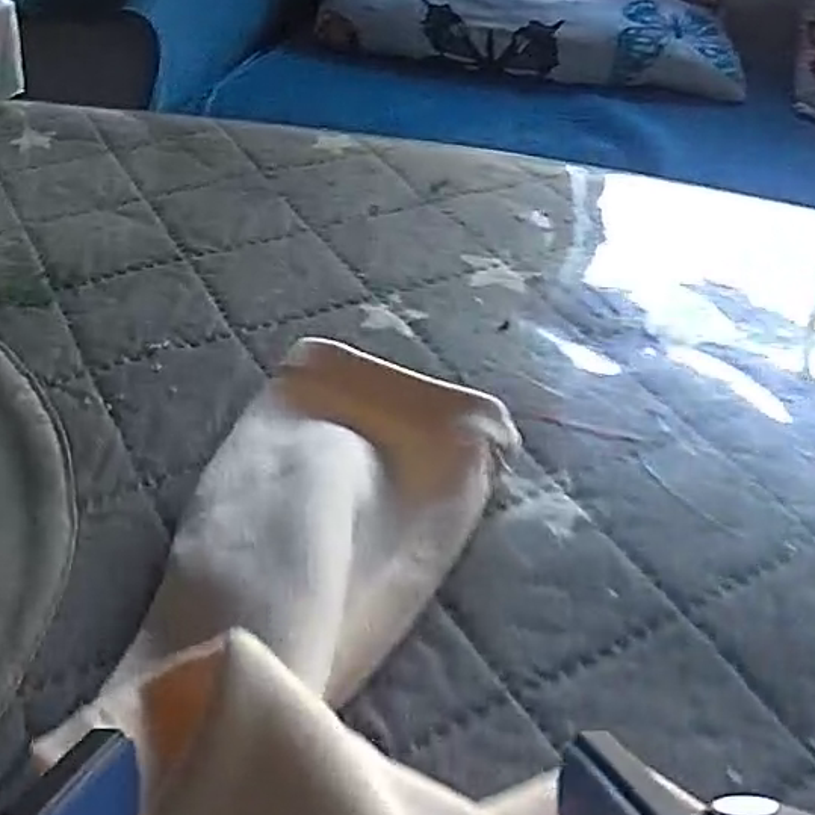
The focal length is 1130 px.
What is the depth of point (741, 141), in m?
1.299
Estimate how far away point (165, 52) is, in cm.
119.7
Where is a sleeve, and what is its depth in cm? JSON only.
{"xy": [348, 480], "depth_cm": 28.7}
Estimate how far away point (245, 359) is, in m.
0.354
